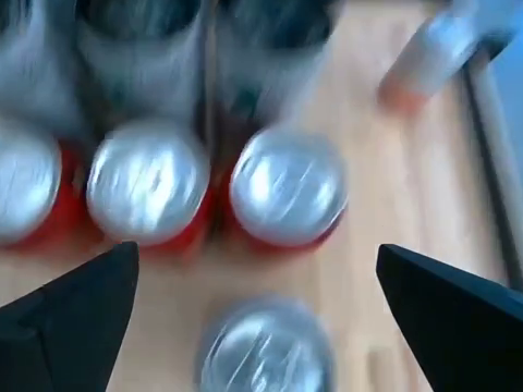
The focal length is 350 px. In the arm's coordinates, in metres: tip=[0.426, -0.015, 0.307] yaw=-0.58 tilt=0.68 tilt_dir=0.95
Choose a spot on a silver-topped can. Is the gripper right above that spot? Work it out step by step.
Silver-topped can: pixel (266, 348)
Where the gripper would land: (232, 298)
Gap right in the picture ≈ 0.005 m
Gap up in the picture ≈ -0.030 m
Picture right, in the arm's axes = (cos(yaw), sin(yaw)) = (cos(-0.58), sin(-0.58)) = (0.836, -0.548)
Picture up, in the arm's axes = (-sin(yaw), cos(yaw)) = (0.548, 0.836)
Move = gap right · picture right + gap up · picture up = 0.005 · (0.836, -0.548) + (-0.030) · (0.548, 0.836) = (-0.012, -0.028) m
Target = tip + move = (0.426, -0.015) + (-0.012, -0.028) = (0.414, -0.043) m
Distance to move = √((-0.012)² + (-0.028)²) = 0.030 m
Lined up (within 0.02 m)? 0.030 ≥ 0.02, so no
